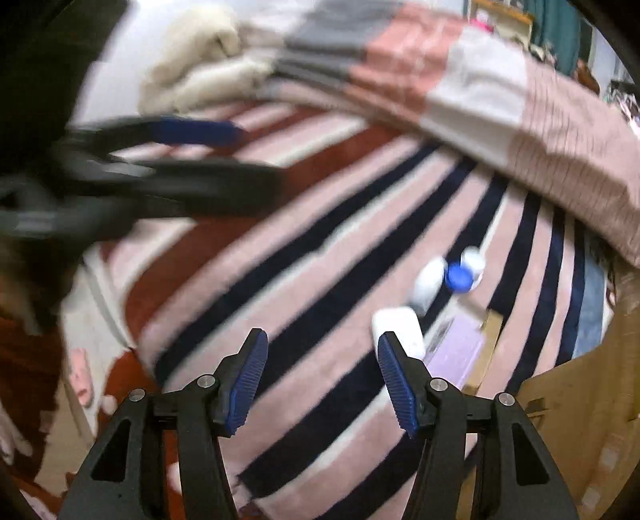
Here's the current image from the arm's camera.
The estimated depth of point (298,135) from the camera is 14.6 inches.
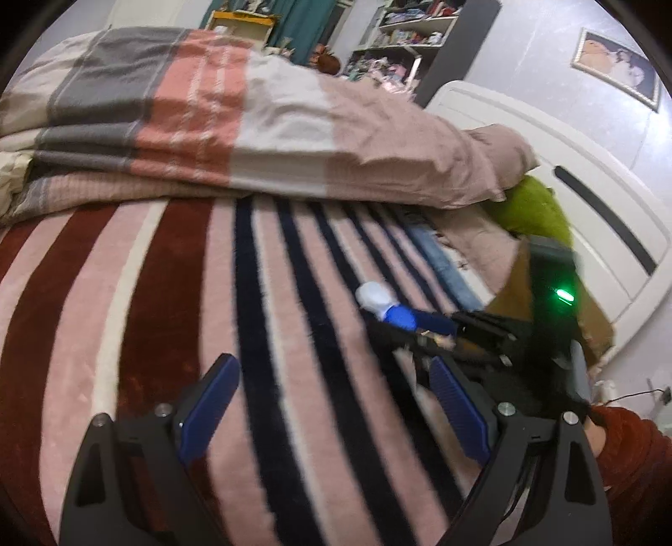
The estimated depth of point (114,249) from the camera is 8.4 inches.
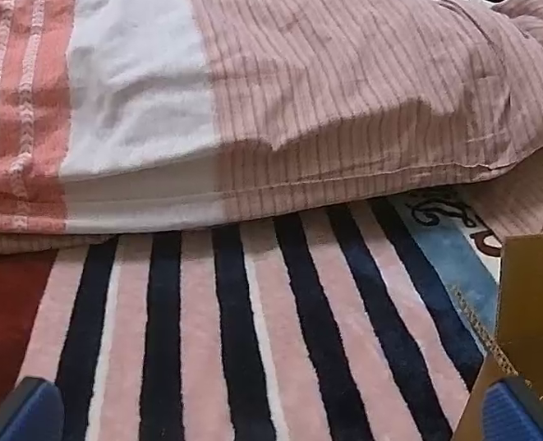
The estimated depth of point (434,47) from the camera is 21.8 inches.
